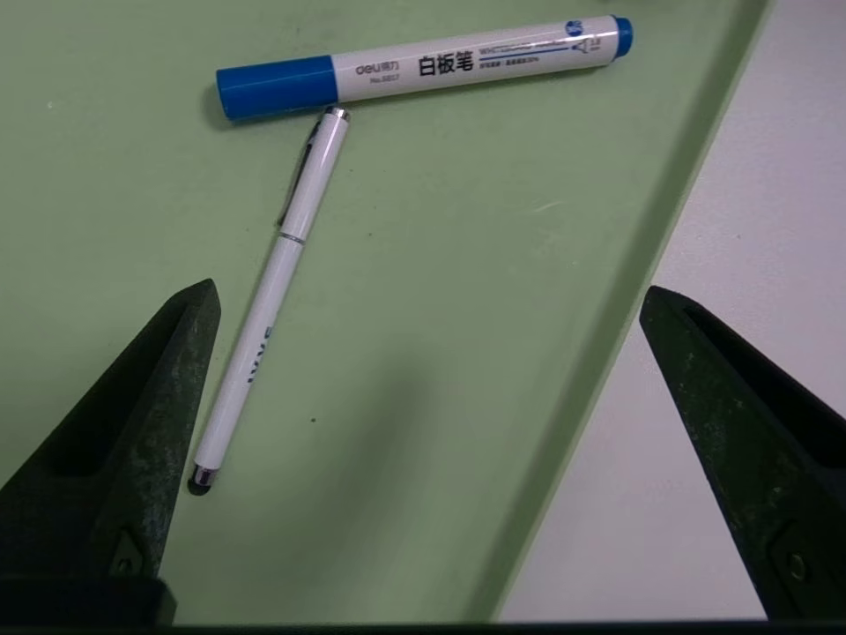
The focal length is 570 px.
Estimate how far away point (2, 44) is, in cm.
18.9
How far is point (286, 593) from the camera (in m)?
0.198
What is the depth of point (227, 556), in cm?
19.6
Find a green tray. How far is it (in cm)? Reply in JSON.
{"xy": [51, 188], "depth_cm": 19.0}
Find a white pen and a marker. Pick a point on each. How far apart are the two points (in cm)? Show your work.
White pen: pixel (325, 139), depth: about 19.3 cm
Marker: pixel (294, 85), depth: about 18.5 cm
Difference in the image plane: about 1.8 cm
Depth difference = 19.3 - 18.5 = 0.8 cm
Straight-line distance = sqrt(difference in the image plane^2 + depth difference^2) = sqrt(1.8^2 + 0.8^2) = 2.0 cm
